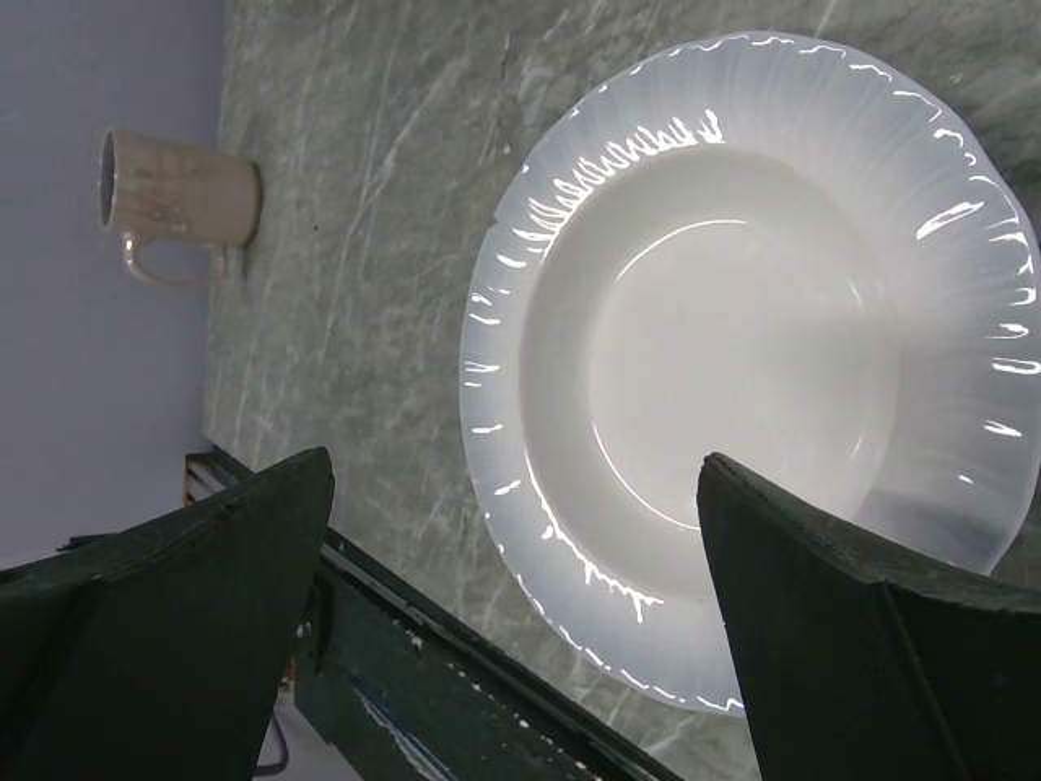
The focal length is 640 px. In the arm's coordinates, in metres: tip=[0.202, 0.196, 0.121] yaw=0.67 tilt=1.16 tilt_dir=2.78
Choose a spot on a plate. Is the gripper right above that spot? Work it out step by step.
Plate: at (760, 256)
Spot straight below the gripper: (765, 447)
Offset right in the image ≈ -0.001 m
Offset up in the image ≈ 0.067 m
Image right, in the arm's axes = (cos(yaw), sin(yaw)) = (cos(0.67), sin(0.67)) = (0.784, 0.621)
Image up, in the arm's axes = (-sin(yaw), cos(yaw)) = (-0.621, 0.784)
Move = offset right * image right + offset up * image up = -0.001 * (0.784, 0.621) + 0.067 * (-0.621, 0.784) = (-0.042, 0.052) m
Goal = tip + move = (0.202, 0.196) + (-0.042, 0.052) = (0.160, 0.248) m
Distance to move = sqrt((-0.042)^2 + 0.052^2) = 0.067 m
Lined up (within 0.02 m)? 0.067 >= 0.02, so no
